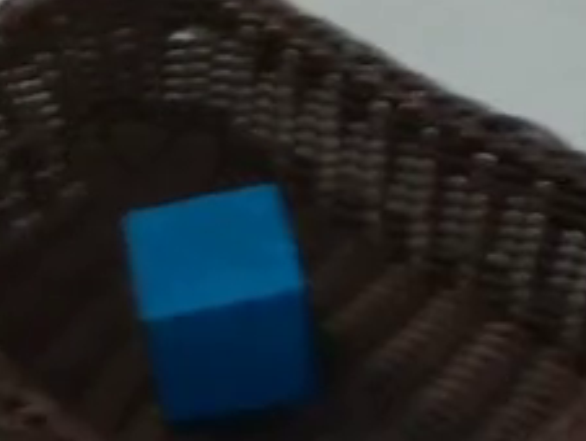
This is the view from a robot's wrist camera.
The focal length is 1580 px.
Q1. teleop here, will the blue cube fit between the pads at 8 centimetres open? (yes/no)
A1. yes

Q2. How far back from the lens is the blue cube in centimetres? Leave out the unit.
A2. 47.5

